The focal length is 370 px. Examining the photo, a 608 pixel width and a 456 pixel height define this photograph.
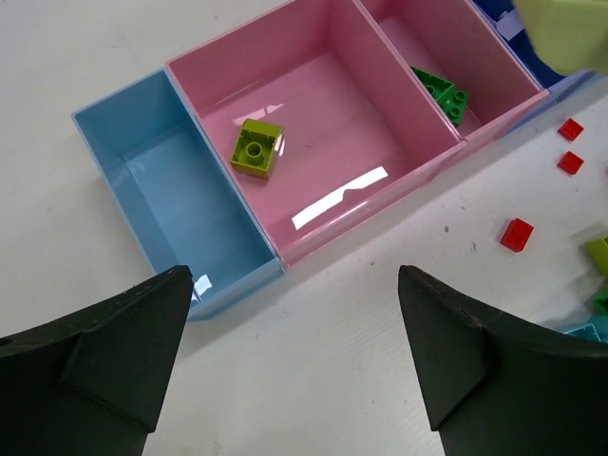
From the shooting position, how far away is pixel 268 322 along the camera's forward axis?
0.974ft

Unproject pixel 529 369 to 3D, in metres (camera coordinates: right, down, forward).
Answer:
(0.037, 0.023, 0.061)

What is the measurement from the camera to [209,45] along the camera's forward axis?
27.0 cm

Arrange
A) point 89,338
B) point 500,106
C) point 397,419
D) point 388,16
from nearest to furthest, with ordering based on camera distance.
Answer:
point 89,338 → point 397,419 → point 500,106 → point 388,16

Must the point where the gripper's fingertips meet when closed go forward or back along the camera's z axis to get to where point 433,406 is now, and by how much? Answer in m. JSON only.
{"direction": "back", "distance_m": 0.041}

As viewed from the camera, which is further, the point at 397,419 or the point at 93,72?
the point at 93,72

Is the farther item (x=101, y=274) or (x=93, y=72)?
(x=93, y=72)

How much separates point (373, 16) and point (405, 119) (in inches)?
4.80

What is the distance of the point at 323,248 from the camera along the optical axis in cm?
31.1

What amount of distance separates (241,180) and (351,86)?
5.20 inches

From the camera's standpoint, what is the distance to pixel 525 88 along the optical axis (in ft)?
0.895

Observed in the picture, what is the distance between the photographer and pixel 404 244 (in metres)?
0.311

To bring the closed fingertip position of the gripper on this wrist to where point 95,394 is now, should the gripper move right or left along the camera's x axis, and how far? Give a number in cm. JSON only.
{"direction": "left", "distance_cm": 4.2}

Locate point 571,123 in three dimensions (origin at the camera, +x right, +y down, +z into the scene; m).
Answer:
(0.240, -0.099, 0.333)

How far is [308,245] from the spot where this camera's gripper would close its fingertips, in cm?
11.3

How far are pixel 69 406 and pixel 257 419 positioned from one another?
23.3cm

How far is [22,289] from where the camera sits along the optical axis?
0.985 feet

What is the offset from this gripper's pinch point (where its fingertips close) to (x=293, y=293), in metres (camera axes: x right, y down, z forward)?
(-0.005, 0.032, 0.153)

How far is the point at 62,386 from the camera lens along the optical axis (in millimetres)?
72

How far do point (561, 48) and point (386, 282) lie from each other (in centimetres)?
22.4

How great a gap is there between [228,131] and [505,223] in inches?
9.99

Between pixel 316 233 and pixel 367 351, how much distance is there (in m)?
0.116

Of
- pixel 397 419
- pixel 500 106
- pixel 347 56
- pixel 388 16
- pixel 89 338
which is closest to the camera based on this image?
pixel 89 338

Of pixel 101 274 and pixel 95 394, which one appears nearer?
pixel 95 394

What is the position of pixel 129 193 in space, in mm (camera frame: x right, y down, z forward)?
(-134, -30, 279)

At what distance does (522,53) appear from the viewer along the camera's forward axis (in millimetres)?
343

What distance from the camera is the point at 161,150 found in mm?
325
